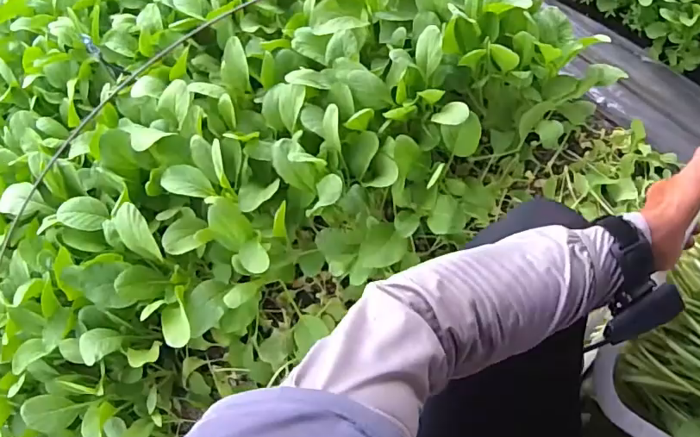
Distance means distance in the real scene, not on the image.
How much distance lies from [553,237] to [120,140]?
2.048 feet

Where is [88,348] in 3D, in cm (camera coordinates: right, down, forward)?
(-39.5, 20.8, 70.8)

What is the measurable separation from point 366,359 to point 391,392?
0.093 feet

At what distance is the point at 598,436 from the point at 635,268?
0.516m

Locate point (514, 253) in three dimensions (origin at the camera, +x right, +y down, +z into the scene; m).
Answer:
(0.126, 0.029, 0.398)

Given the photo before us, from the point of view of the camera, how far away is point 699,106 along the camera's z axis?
3.128ft

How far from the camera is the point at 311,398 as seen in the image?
0.887 feet

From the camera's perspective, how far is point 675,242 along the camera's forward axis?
40.5 centimetres

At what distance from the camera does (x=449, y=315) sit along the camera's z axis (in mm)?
366

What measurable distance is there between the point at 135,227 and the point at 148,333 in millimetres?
205

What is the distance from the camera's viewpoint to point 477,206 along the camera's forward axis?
32.45 inches

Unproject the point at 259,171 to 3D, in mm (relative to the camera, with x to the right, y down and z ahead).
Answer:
(-132, -65, 766)

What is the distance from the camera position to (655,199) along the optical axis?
1.400 ft

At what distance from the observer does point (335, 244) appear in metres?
0.777

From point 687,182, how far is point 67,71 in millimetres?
1063

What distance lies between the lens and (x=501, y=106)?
81.0cm

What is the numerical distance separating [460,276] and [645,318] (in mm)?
171

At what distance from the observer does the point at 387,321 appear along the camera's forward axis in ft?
1.158
